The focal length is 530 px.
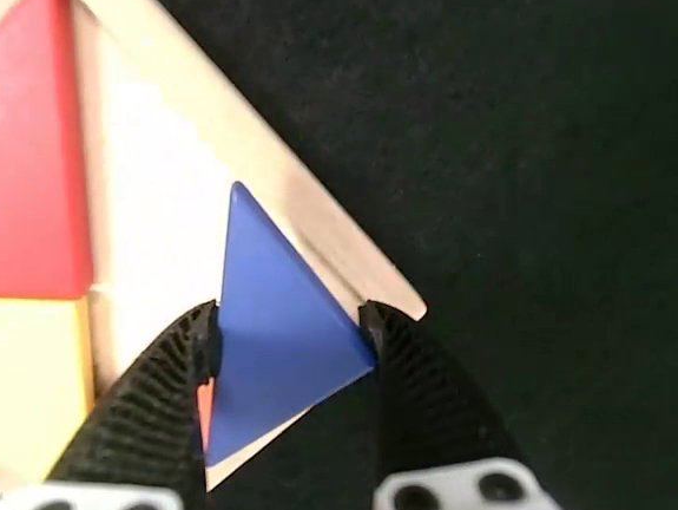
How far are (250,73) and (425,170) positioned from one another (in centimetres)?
5.0

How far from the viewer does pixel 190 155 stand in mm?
130

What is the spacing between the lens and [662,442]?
0.576 feet

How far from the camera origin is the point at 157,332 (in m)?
0.145

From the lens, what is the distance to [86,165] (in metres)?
0.129

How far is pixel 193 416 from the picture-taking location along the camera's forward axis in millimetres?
93

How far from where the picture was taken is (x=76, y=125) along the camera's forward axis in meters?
0.124

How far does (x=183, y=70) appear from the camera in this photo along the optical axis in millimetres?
122

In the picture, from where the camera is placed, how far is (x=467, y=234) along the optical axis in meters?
0.145

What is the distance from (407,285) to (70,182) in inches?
3.48

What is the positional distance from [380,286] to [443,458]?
6.4 cm

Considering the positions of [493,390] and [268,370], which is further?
[493,390]

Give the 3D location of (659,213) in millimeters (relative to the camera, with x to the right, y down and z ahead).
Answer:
(87, -11, 148)

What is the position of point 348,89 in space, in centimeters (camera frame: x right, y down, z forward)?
(0.2, -4.0, 13.0)

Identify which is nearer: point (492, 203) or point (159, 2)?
point (159, 2)

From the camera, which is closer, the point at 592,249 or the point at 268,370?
the point at 268,370

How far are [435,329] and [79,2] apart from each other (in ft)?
0.396

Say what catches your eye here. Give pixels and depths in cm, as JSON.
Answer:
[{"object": "yellow triangle", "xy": [11, 373], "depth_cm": 13.8}, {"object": "blue triangle", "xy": [271, 291], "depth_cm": 12.3}, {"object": "red triangle", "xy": [11, 148], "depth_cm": 12.0}, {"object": "wooden tray", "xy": [323, 236], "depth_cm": 13.8}]
